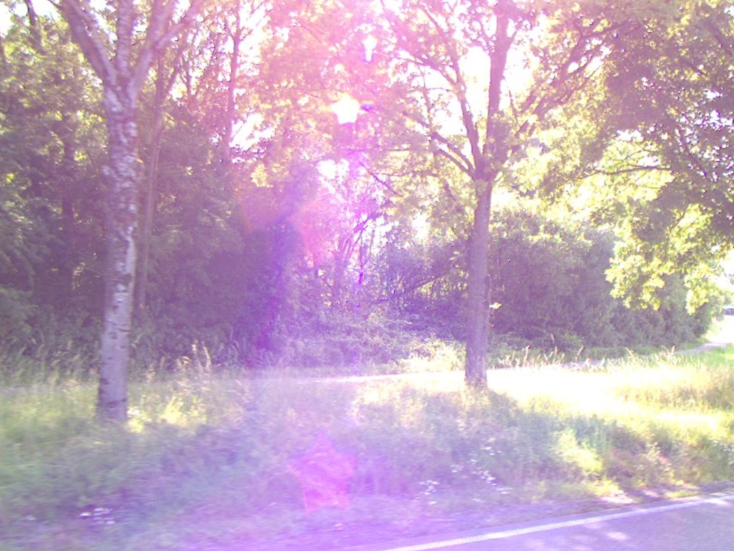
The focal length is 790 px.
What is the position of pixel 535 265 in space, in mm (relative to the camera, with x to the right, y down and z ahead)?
(9026, -490, 42495)

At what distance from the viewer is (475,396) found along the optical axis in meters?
13.3

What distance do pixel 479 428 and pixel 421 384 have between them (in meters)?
6.42

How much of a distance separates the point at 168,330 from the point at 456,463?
48.0 ft

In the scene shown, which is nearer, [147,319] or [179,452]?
[179,452]

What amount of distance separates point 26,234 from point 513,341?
2170 cm

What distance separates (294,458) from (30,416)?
10.7 feet

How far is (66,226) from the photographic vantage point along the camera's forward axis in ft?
76.0

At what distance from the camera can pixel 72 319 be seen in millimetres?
20054

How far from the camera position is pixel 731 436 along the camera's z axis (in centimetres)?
1137

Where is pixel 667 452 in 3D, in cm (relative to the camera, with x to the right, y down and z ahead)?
(358, 204, 935)

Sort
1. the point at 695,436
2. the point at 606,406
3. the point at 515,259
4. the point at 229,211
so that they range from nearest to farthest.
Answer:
the point at 695,436
the point at 606,406
the point at 229,211
the point at 515,259

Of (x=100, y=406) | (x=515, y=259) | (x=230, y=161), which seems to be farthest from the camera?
(x=515, y=259)

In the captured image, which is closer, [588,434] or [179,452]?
[179,452]

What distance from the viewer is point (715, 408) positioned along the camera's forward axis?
12274 mm

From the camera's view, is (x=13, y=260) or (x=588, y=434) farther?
(x=13, y=260)

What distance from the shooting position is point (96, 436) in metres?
8.41

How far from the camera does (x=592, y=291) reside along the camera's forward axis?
49742mm

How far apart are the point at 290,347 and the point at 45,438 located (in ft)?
53.1

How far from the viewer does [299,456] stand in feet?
26.1

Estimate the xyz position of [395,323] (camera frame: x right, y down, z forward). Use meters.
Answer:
(1.17, 2.00, 33.75)

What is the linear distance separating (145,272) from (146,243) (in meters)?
2.08

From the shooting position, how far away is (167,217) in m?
24.8
